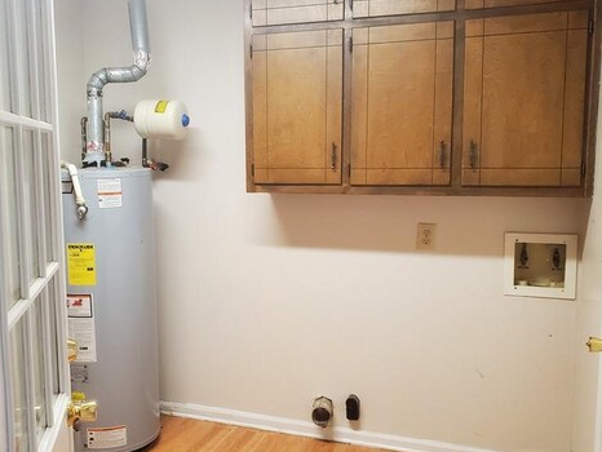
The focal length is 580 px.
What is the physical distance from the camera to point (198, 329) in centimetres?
315

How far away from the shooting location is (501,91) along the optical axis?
2.28 metres

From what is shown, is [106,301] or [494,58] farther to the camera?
[106,301]

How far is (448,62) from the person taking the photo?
233 cm

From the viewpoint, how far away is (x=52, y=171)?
1325mm

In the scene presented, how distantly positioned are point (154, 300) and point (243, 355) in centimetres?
57

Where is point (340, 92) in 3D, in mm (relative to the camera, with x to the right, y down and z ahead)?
(168, -573, 2474)

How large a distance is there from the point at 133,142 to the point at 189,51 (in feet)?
1.89

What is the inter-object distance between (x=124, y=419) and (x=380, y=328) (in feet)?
4.25

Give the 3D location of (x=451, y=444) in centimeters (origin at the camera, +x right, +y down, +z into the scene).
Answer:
(71, 104, 278)

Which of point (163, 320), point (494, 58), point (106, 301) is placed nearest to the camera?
point (494, 58)

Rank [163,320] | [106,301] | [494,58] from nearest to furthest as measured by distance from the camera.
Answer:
[494,58] → [106,301] → [163,320]

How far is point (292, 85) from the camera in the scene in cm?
253

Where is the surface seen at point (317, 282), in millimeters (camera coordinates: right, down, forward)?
(80, 281, 2911)

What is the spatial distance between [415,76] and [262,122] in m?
0.69

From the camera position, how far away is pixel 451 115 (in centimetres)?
235

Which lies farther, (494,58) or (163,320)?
(163,320)

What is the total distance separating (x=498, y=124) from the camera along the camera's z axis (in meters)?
2.29

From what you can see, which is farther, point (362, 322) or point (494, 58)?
point (362, 322)

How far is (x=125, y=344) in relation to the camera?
274 centimetres

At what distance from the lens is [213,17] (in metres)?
2.91

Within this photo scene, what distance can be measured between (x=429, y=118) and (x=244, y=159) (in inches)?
39.3

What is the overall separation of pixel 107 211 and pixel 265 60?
39.1 inches
